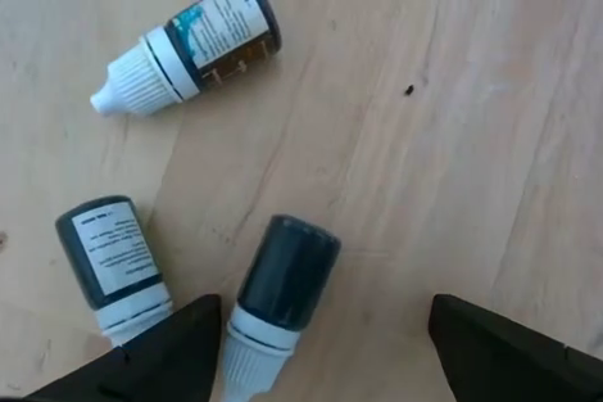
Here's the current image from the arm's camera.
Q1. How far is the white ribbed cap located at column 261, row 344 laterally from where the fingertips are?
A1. Left: 1.6 cm.

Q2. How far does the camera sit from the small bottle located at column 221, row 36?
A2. 9.4 cm.

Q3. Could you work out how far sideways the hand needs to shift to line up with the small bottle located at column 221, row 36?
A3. Left: 2.5 cm.

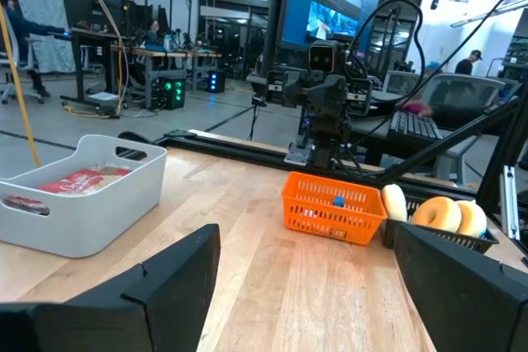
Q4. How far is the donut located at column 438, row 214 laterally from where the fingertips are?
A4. Right: 23.0 cm.

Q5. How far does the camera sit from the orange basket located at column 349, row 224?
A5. 45.4 cm.

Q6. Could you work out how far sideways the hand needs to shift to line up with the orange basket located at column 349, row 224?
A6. Right: 9.2 cm.

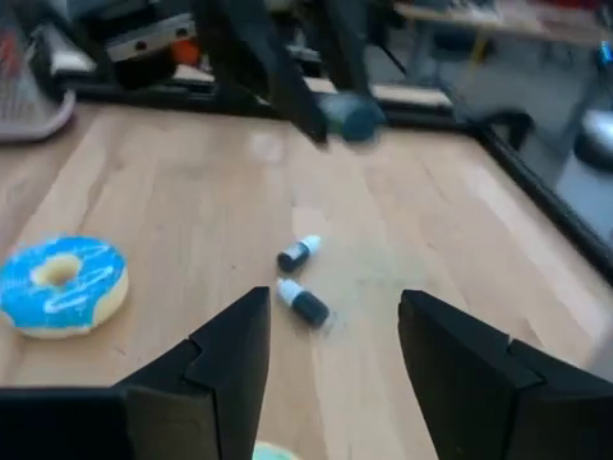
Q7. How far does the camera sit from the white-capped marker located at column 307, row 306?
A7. 30.4 cm.

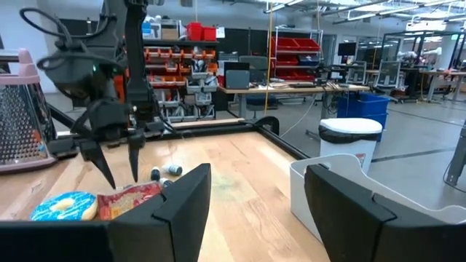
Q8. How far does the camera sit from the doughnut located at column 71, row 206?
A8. 35.3 cm.

